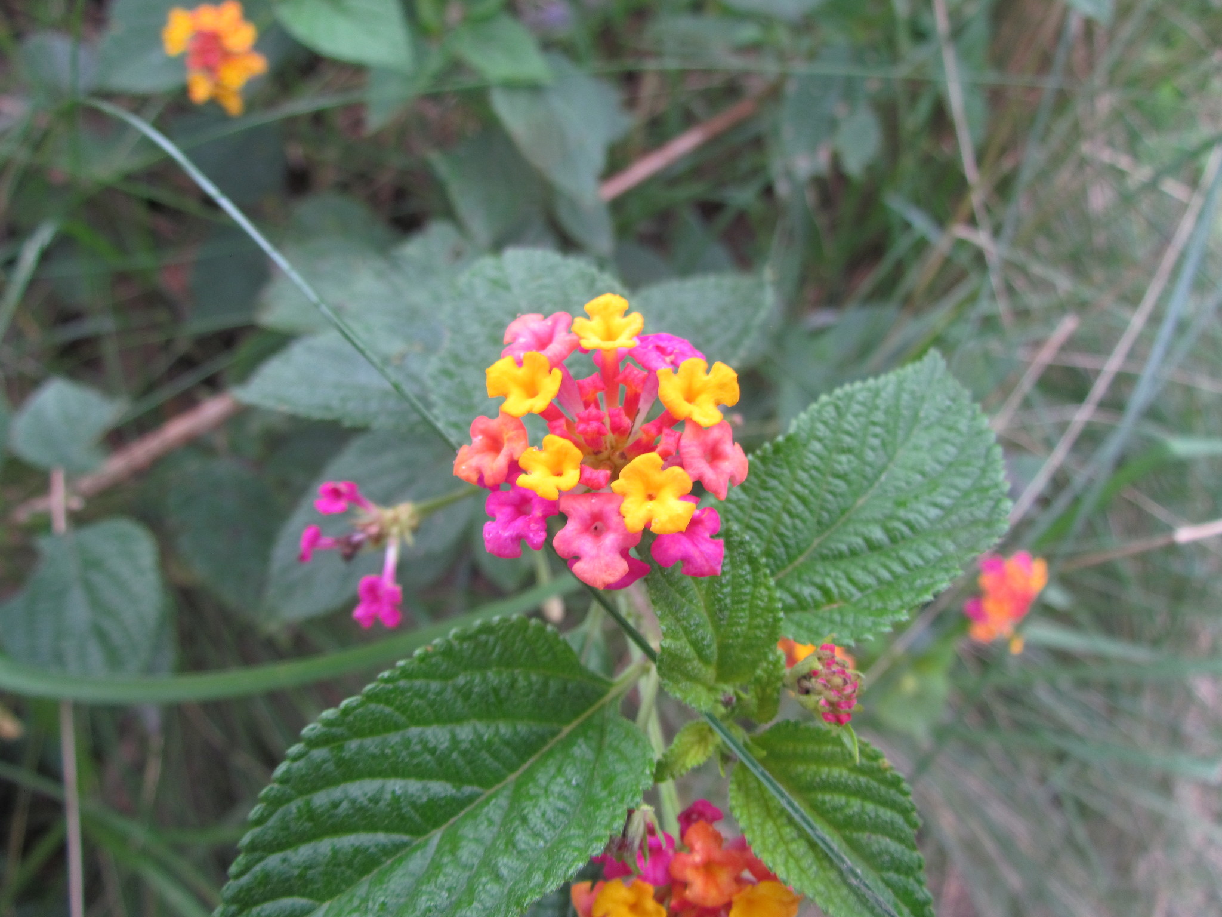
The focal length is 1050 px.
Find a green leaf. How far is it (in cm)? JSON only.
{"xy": [874, 500], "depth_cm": 11.1}
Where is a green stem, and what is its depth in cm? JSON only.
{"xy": [277, 261], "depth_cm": 11.5}
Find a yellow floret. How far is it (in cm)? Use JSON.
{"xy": [654, 495], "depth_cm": 9.1}
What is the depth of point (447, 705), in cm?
9.9
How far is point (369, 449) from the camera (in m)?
0.161
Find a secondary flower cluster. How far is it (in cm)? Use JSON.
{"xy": [606, 445], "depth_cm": 10.1}
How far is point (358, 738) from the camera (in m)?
0.096
